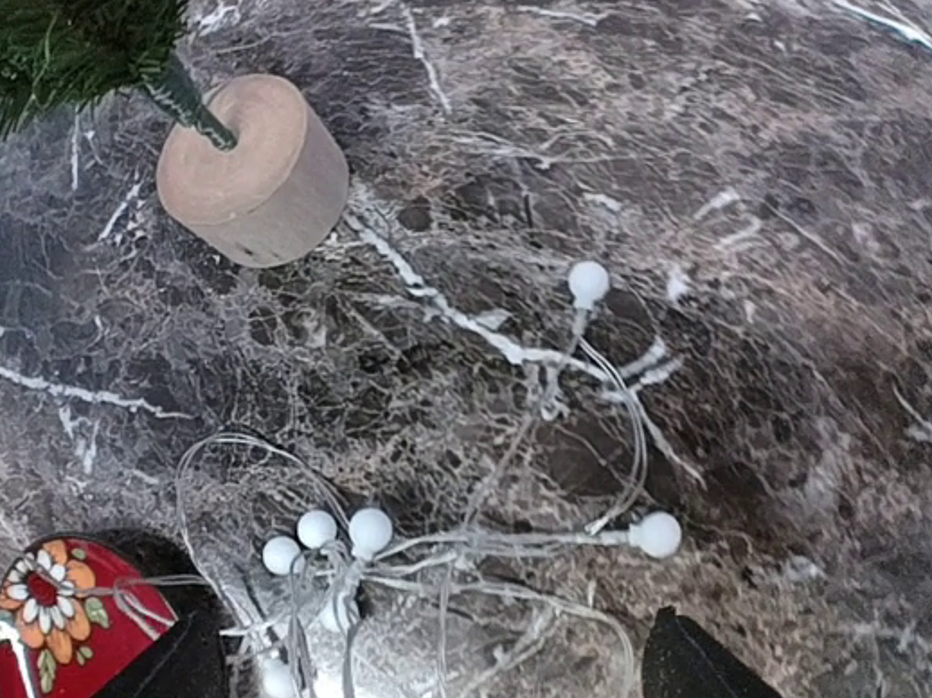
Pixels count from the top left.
For the small round white bulb at x=317, y=526 to get to the tree at x=13, y=13, it must be dragged across the image to the left.
Looking at the image, the tree at x=13, y=13 is positioned relative to the small round white bulb at x=317, y=526 in this vertical direction: up.
toward the small round white bulb at x=317, y=526, the camera-relative depth direction for the tree at x=13, y=13: farther
